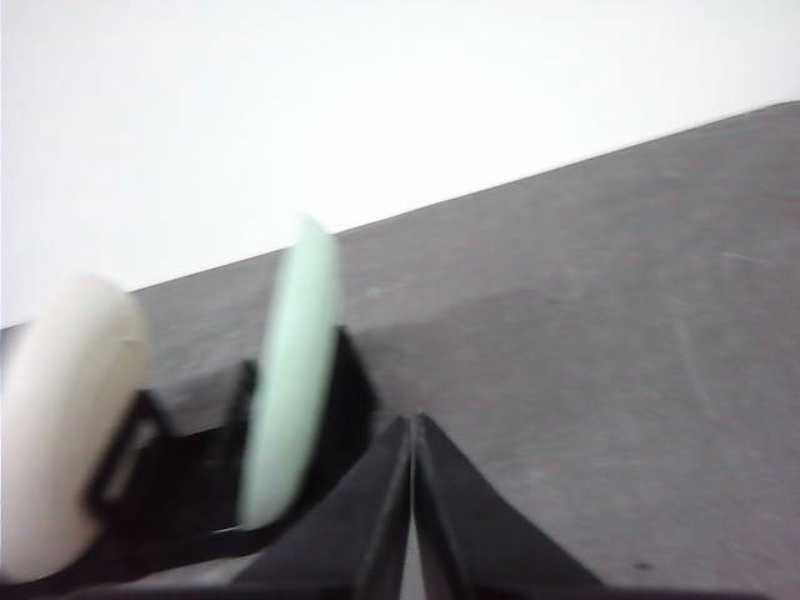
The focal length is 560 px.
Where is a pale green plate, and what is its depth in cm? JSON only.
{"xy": [290, 389], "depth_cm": 27.5}
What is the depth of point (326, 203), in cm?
74.3
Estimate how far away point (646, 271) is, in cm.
48.6
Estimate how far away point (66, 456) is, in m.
0.325
